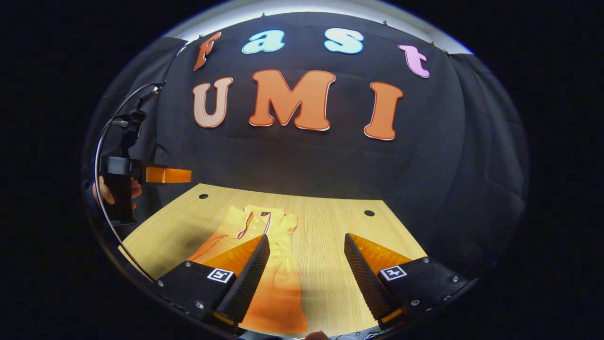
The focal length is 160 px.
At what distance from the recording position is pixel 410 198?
0.722 m

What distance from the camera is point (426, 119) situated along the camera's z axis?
20.03 inches

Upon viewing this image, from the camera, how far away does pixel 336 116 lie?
0.568 meters

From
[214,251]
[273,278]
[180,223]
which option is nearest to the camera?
[273,278]

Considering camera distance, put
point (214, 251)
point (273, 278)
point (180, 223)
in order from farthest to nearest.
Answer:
point (180, 223), point (214, 251), point (273, 278)

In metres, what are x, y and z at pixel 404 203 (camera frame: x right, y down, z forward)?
(0.603, 0.201, 0.739)

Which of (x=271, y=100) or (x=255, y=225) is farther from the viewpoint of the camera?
(x=271, y=100)

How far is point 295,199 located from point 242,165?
328mm

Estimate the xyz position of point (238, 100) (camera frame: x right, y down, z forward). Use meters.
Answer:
(-0.288, -0.372, 0.555)

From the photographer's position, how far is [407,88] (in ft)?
1.495

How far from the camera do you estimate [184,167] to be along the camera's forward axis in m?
0.645

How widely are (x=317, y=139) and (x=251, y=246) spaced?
57.2 cm

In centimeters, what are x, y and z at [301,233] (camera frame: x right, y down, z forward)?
(-0.7, 22.9, 47.3)

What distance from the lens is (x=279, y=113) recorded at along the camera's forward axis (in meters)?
0.578

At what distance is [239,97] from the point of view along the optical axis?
1.798 ft

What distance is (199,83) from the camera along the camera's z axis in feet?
1.631

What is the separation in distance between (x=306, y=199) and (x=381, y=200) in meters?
0.408

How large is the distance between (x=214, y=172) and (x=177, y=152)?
0.267m

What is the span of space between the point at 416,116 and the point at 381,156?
30.1cm

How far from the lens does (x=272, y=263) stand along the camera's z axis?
328mm

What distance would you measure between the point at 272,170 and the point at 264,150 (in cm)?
11.3

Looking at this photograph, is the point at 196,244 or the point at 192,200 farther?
the point at 192,200

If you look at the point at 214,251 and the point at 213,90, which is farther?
the point at 213,90
